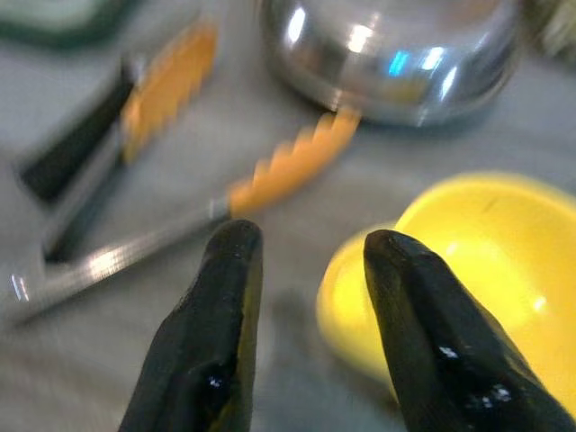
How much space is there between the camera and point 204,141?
20.7 cm

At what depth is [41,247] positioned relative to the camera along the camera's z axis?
0.540 feet

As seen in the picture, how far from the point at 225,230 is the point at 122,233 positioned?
102mm

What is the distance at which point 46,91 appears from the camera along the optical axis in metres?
0.219

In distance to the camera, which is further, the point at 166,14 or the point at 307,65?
the point at 166,14

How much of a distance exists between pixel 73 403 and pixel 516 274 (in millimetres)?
200

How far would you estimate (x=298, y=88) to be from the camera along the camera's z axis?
210 millimetres

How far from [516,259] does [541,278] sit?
1.2 centimetres

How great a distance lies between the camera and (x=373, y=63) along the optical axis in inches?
7.45

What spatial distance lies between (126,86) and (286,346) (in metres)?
0.168

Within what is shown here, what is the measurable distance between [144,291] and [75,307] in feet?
0.097

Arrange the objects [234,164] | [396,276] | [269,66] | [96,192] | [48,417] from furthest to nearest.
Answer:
1. [269,66]
2. [234,164]
3. [96,192]
4. [48,417]
5. [396,276]

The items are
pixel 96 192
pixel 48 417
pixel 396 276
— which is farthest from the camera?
pixel 96 192

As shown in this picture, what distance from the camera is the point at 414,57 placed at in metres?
0.187

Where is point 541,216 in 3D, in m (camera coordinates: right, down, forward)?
(0.105, 0.001, 0.151)

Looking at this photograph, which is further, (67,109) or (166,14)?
(166,14)

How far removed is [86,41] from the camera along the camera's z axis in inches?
9.01

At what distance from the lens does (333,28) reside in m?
0.195

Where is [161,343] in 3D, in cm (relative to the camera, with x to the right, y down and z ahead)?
(-2.2, 2.2, 6.2)

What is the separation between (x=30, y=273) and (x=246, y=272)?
5.26 inches

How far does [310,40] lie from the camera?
0.201 meters

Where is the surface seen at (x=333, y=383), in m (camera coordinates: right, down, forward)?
(0.018, 0.071, 0.153)

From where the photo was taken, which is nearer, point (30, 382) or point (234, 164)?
point (30, 382)
